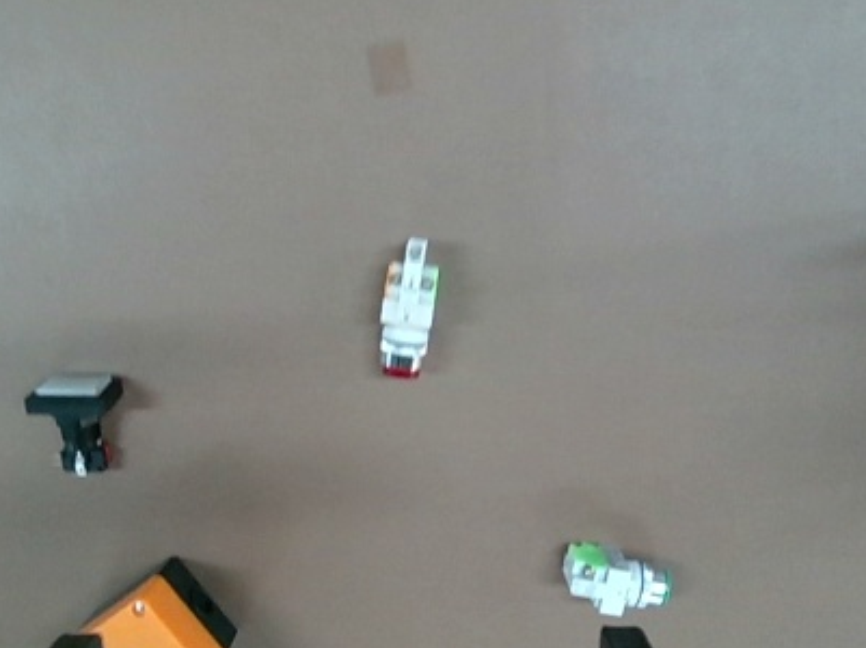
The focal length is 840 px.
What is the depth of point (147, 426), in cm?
54.2
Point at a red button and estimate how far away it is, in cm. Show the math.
Pixel: (407, 307)
Opposite edges: (397, 374), (418, 237)
Size in the image = √((418 - 397)² + (374 - 237)²) = 139 px
Physical size ≈ 8.2 cm
Distance = focal length × physical size / size in the image = 840 × 8.2 / 139 = 49.6 cm
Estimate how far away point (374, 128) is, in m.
0.504
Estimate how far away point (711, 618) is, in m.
0.549
